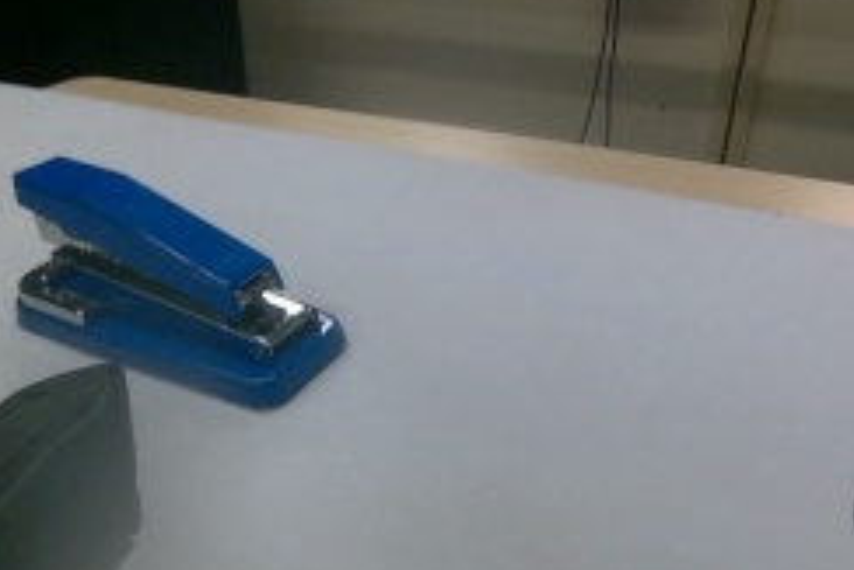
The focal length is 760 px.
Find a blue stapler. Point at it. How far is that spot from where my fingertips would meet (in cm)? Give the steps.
Where the fingertips would meet: pixel (486, 382), depth ≈ 11.2 cm
Blue stapler: pixel (155, 295), depth ≈ 27.0 cm
Ahead = object depth − fingertip depth = 27.0 − 11.2 = 15.8 cm
Right of the fingertips ≈ -10.5 cm
Down from the fingertips ≈ -2.2 cm
Distance = √(ahead² + right² + down²) = √(15.8² + (-10.5)² + (-2.2)²) = 19.1 cm
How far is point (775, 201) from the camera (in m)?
0.415
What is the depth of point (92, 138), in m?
0.478
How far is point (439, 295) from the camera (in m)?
0.305
